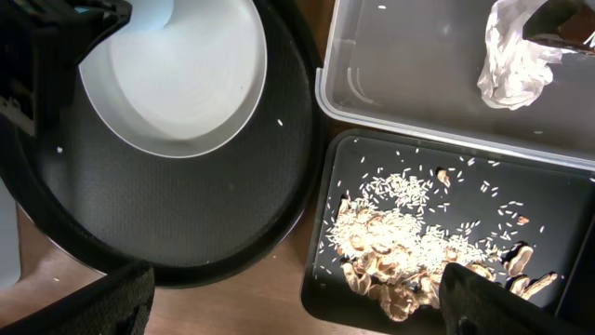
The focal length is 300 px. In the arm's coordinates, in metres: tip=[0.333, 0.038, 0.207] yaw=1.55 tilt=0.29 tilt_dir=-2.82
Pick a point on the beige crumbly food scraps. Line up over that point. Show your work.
Beige crumbly food scraps: pixel (400, 243)
Spot straight below the gripper: (316, 170)
Offset right in the image ≈ 0.086 m
Offset up in the image ≈ -0.074 m
Image right, in the arm's axes = (cos(yaw), sin(yaw)) = (cos(1.55), sin(1.55)) = (0.021, 1.000)
Image up, in the arm's axes = (-sin(yaw), cos(yaw)) = (-1.000, 0.021)
Move = offset right * image right + offset up * image up = 0.086 * (0.021, 1.000) + (-0.074) * (-1.000, 0.021) = (0.076, 0.084) m
Goal = tip + move = (0.333, 0.038) + (0.076, 0.084) = (0.409, 0.122) m
Length of the move = sqrt(0.076^2 + 0.084^2) = 0.113 m
Lined up before moving (within 0.02 m)? 0.113 >= 0.02, so no
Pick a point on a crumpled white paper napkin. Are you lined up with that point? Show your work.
Crumpled white paper napkin: pixel (511, 60)
Spot straight below the gripper: (316, 170)
Offset right in the image ≈ 0.147 m
Offset up in the image ≈ 0.094 m
Image right, in the arm's axes = (cos(yaw), sin(yaw)) = (cos(1.55), sin(1.55)) = (0.021, 1.000)
Image up, in the arm's axes = (-sin(yaw), cos(yaw)) = (-1.000, 0.021)
Move = offset right * image right + offset up * image up = 0.147 * (0.021, 1.000) + 0.094 * (-1.000, 0.021) = (-0.091, 0.149) m
Goal = tip + move = (0.333, 0.038) + (-0.091, 0.149) = (0.242, 0.187) m
Length of the move = sqrt((-0.091)^2 + 0.149^2) = 0.175 m
Lined up (within 0.02 m)? 0.175 >= 0.02, so no
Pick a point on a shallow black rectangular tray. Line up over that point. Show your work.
Shallow black rectangular tray: pixel (558, 194)
Spot straight below the gripper: (316, 170)
Offset right in the image ≈ 0.228 m
Offset up in the image ≈ -0.019 m
Image right, in the arm's axes = (cos(yaw), sin(yaw)) = (cos(1.55), sin(1.55)) = (0.021, 1.000)
Image up, in the arm's axes = (-sin(yaw), cos(yaw)) = (-1.000, 0.021)
Move = offset right * image right + offset up * image up = 0.228 * (0.021, 1.000) + (-0.019) * (-1.000, 0.021) = (0.024, 0.228) m
Goal = tip + move = (0.333, 0.038) + (0.024, 0.228) = (0.357, 0.266) m
Length of the move = sqrt(0.024^2 + 0.228^2) = 0.229 m
Lined up before moving (within 0.02 m)? 0.229 >= 0.02, so no
